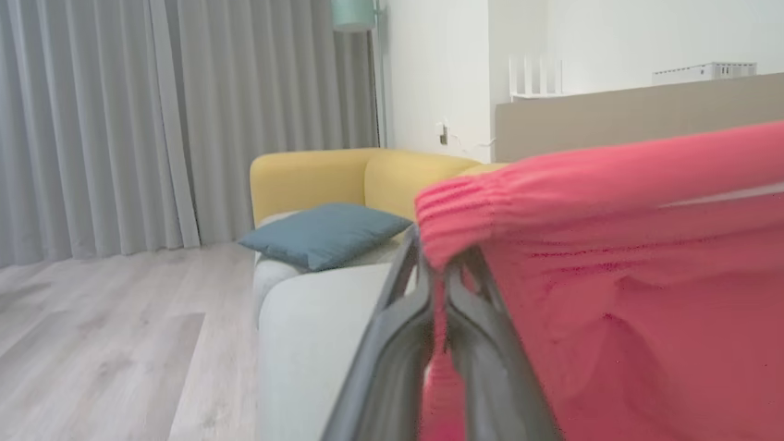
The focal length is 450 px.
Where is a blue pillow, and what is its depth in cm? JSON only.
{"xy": [330, 232], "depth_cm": 161.5}
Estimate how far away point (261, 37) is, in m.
3.328
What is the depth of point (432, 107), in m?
2.474
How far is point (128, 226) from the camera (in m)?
3.154
